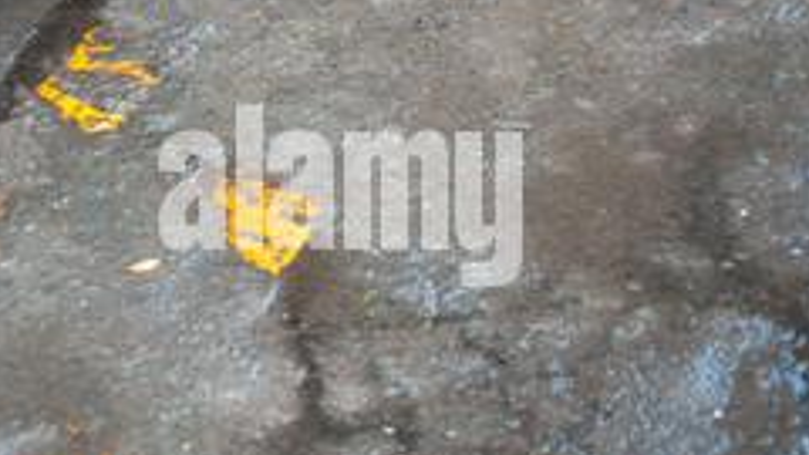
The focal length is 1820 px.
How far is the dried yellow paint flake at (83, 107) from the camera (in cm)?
358.2
